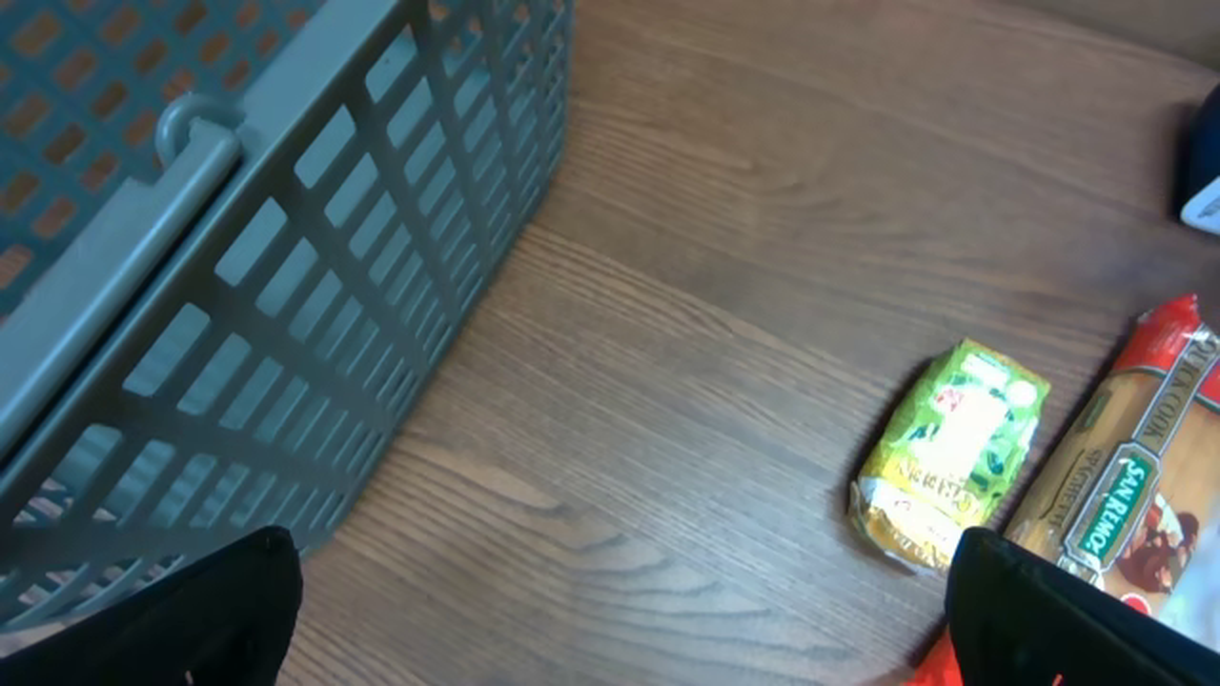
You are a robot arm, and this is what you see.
For my depth test, please say which of the basket at (231, 330) and the pasta packet at (935, 483) is the farther object. pasta packet
Can you estimate how long the pasta packet at (935, 483) is, in millimetres? 137
I'd like to know the distance between the pasta packet at (935, 483) and the basket at (231, 330). I need it in millimetres. 346
